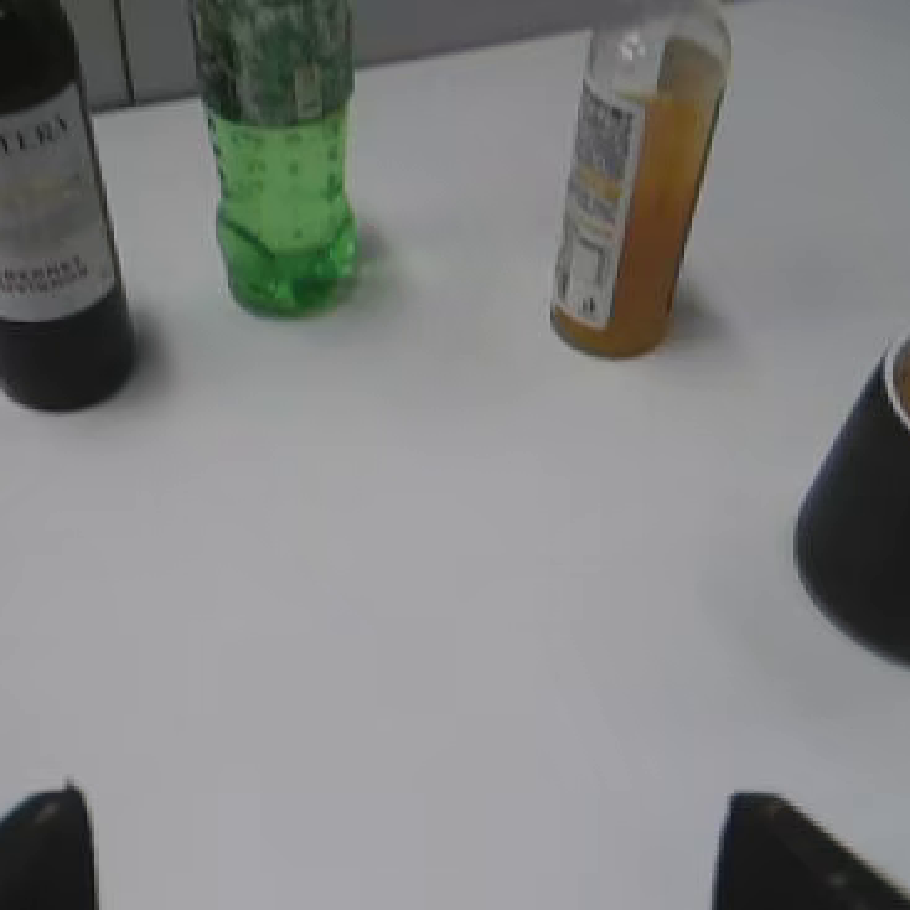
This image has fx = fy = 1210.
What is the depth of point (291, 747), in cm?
43.5
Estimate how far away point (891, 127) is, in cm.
67.9
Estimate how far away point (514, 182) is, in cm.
65.7
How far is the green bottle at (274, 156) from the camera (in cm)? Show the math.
Physical span ≈ 5.6 cm
Endpoints: (218, 158), (344, 154)
Apparent span = √((344 - 218)² + (158 - 154)²) = 126 px
Depth = focal length × physical span / apparent span = 1210 × 5.6 / 126 = 53.8 cm
